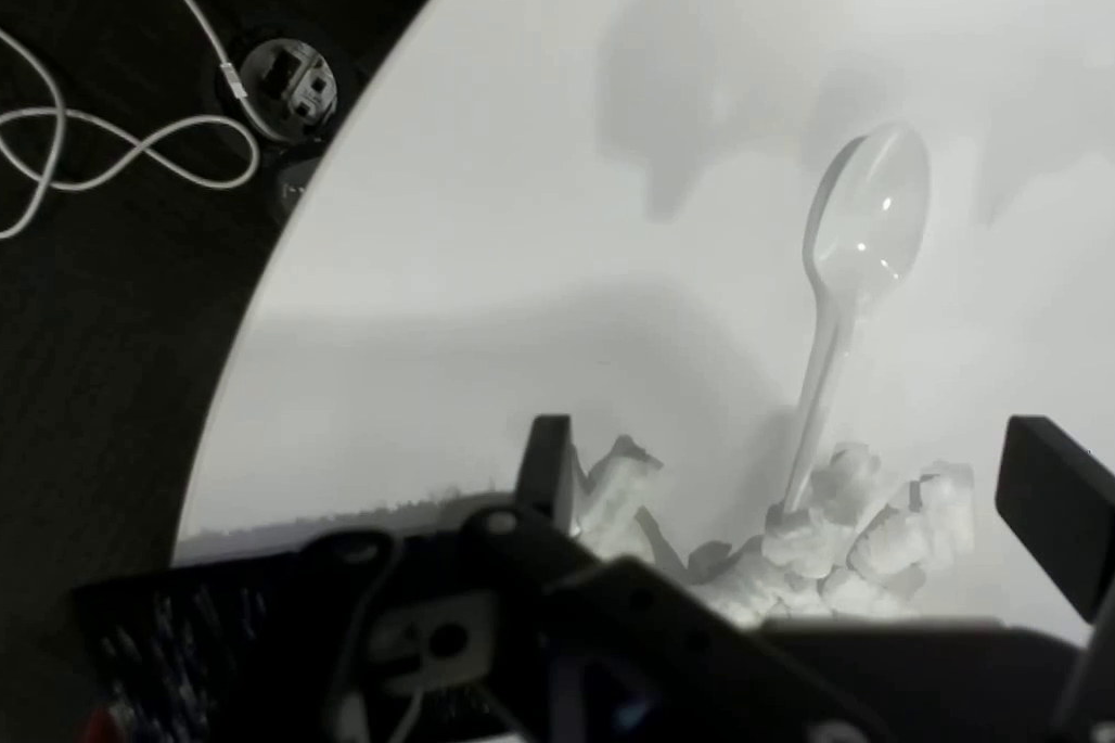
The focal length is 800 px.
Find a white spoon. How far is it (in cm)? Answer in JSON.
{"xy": [867, 220], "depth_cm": 23.3}
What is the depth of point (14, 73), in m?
0.977
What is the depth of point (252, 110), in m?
0.984
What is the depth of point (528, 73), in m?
0.223
